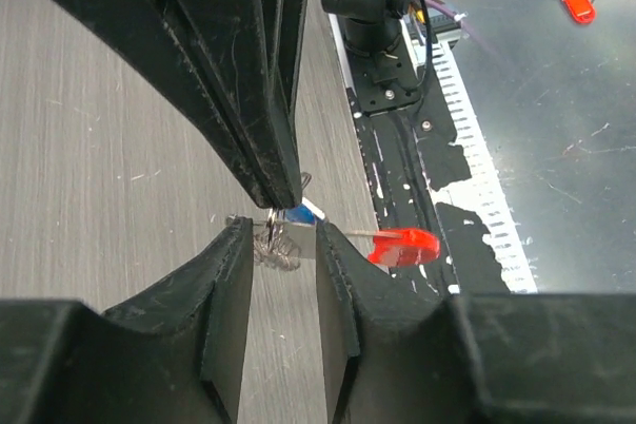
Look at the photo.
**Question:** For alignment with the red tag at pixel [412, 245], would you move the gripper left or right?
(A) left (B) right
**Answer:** (B) right

